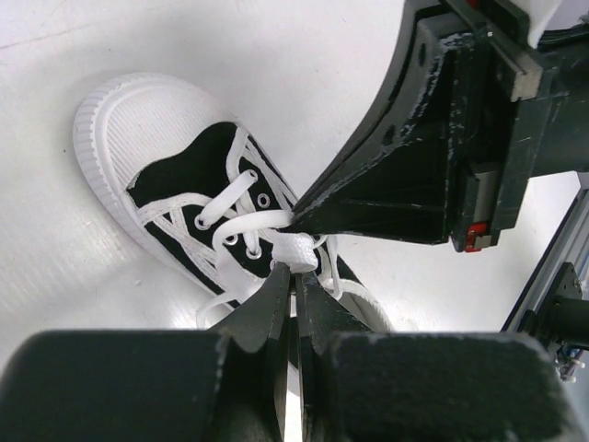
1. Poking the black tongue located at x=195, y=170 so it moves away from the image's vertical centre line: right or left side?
right
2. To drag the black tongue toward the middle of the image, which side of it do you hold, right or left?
right
